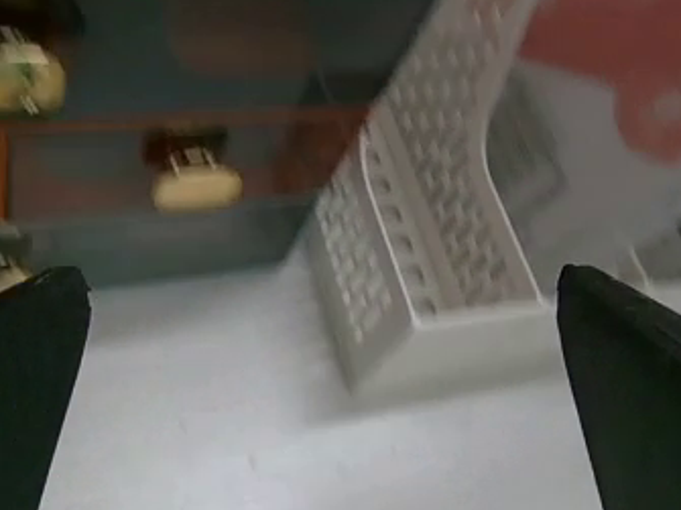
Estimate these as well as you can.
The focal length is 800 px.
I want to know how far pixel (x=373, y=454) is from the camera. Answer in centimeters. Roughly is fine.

45 centimeters

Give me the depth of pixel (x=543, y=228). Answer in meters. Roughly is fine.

0.48 meters

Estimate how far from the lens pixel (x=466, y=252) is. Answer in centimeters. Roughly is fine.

49 centimeters

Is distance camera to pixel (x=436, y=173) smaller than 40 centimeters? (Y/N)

N

